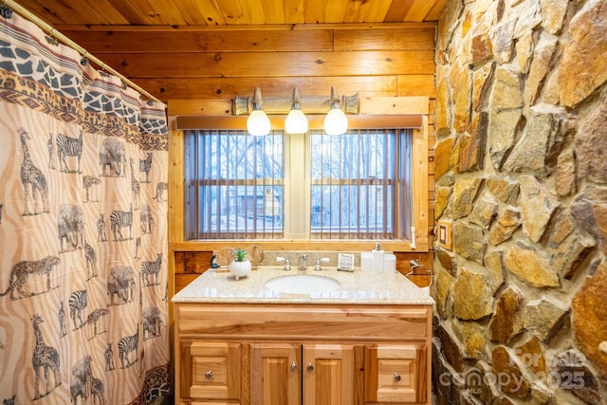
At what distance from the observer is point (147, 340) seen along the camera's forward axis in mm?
1525

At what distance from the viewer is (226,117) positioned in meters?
1.69

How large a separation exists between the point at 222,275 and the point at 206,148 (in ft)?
2.64

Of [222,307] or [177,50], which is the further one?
[177,50]

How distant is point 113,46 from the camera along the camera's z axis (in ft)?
5.65

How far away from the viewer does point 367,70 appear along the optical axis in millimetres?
1693

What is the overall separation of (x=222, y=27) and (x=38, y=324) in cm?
172

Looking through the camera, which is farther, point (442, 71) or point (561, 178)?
point (442, 71)

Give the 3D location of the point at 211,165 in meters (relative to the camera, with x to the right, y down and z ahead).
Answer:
(-0.59, -0.24, 1.76)

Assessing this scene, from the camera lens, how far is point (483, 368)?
1.15 m

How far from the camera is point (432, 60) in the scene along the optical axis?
1.68 m

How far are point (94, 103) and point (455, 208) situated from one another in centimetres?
177

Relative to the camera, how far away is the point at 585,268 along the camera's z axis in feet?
2.48

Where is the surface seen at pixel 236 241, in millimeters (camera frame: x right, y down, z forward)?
(-423, 246, 1739)

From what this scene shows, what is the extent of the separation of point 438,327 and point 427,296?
390mm

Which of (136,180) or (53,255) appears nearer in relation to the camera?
(53,255)

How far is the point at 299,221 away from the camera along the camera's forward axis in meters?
1.78

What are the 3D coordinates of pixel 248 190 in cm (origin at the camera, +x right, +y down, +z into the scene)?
(-35, -8, 175)

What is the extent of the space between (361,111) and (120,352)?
1826mm

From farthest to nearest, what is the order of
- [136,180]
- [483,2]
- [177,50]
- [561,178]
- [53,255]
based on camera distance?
1. [177,50]
2. [136,180]
3. [483,2]
4. [53,255]
5. [561,178]

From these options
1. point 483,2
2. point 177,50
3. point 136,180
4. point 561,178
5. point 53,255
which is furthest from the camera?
point 177,50

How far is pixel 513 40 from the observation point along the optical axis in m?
1.00

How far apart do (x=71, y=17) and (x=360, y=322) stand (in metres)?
2.35
